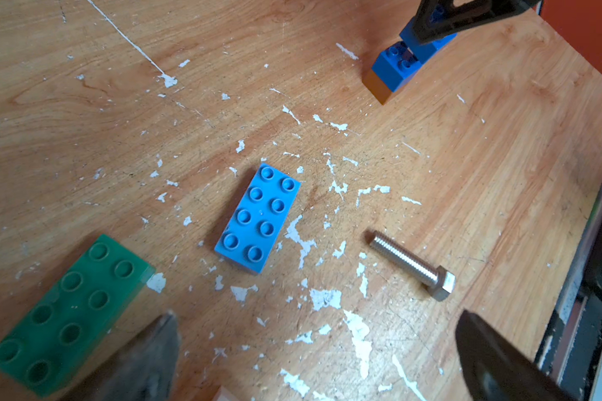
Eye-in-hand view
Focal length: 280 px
> is the grey metal bolt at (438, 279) left of the gripper?
A: Yes B: No
B
> Seen from the camera, does the green brick at (49, 343) have to move closer or farther to get over to the grey metal bolt?
A: farther B: closer
A
> Moving the grey metal bolt horizontally to reach the green brick at (49, 343): right or left?
A: right B: left
B
